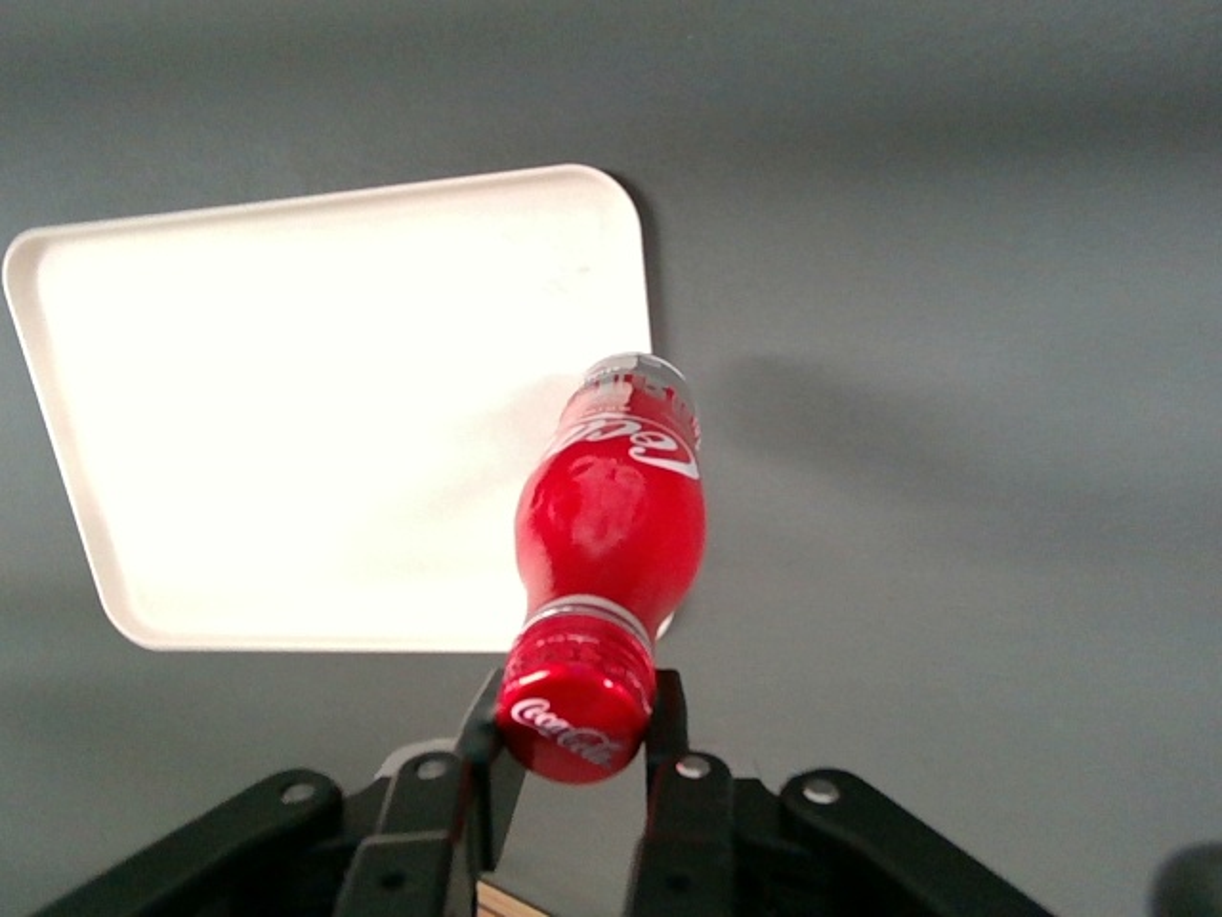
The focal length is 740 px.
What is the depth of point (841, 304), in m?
0.361
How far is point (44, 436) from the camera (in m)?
0.455
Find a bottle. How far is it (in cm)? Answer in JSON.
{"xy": [611, 512], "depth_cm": 15.7}
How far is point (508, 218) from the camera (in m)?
0.373
